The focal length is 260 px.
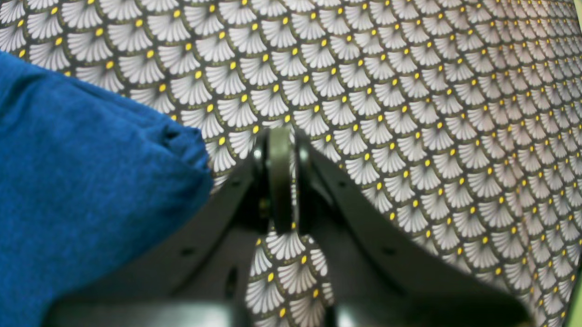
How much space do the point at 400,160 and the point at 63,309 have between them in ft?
0.749

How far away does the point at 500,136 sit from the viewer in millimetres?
254

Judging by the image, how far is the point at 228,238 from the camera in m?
0.069

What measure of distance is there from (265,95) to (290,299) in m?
0.157

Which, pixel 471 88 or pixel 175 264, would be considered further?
pixel 471 88

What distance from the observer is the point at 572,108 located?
291 mm

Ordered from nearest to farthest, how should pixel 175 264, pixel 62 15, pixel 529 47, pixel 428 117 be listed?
pixel 175 264, pixel 62 15, pixel 428 117, pixel 529 47

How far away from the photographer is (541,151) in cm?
26.7

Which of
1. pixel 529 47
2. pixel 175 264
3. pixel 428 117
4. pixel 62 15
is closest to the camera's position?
pixel 175 264

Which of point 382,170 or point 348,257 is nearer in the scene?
point 348,257

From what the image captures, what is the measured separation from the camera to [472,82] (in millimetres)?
256

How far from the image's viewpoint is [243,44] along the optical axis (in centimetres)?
20.6

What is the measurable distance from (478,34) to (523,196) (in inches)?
6.88

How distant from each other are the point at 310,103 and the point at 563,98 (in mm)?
309

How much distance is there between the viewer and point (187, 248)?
5.9cm

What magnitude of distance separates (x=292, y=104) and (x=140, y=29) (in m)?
0.127

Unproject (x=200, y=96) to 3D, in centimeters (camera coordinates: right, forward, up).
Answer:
(-6.9, 19.2, 5.0)

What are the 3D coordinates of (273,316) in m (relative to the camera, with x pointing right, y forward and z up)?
(-0.013, 0.181, -0.109)

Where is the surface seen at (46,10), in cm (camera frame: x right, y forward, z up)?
(-17.5, 17.8, 10.9)

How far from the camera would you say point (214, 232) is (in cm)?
6.5

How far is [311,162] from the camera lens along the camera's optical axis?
0.095m

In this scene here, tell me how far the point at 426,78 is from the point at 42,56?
12.21 inches

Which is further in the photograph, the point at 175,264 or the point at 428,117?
the point at 428,117
